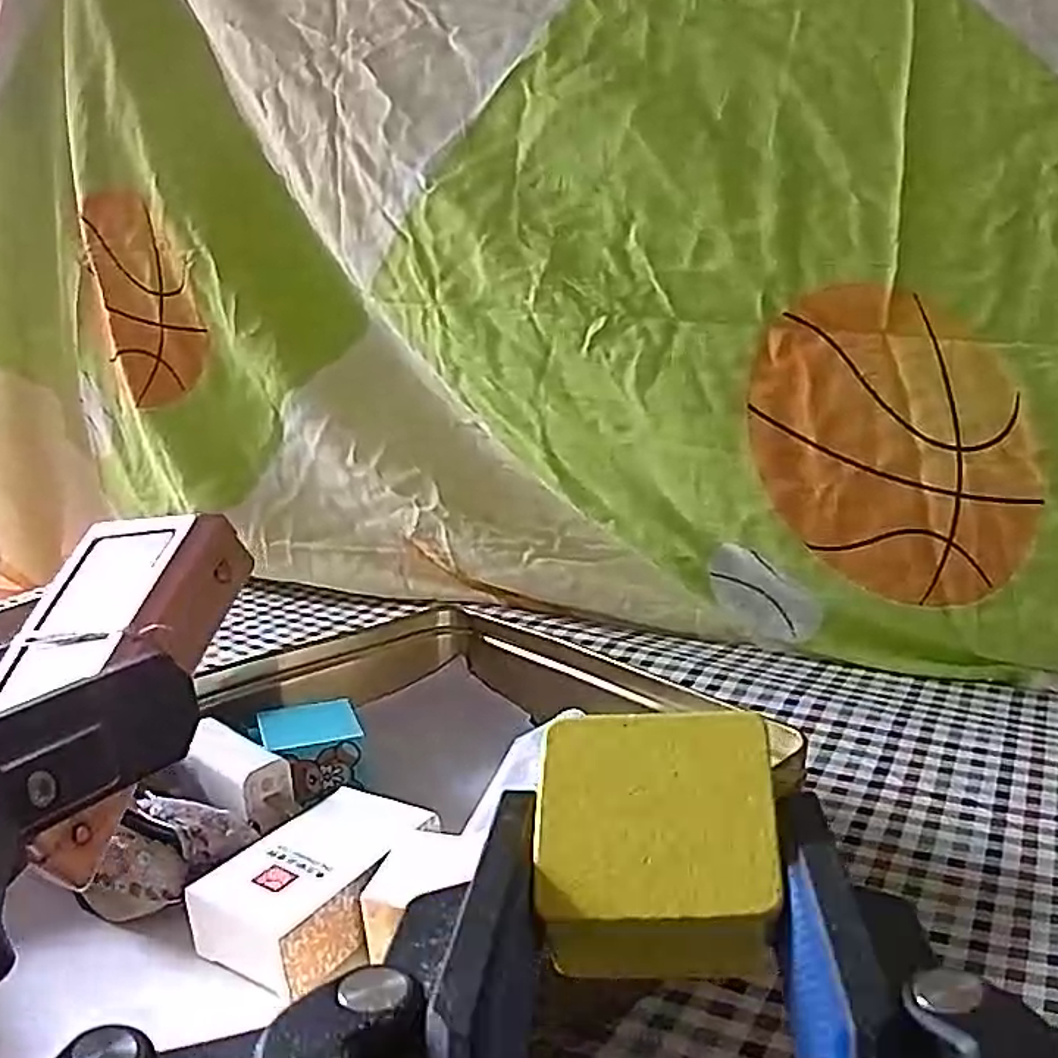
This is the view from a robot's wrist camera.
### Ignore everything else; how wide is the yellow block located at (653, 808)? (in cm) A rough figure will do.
Just about 3cm.

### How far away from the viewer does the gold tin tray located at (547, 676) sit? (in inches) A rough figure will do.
Depth: 15in.

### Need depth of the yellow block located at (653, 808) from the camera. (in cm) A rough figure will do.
11cm, roughly.

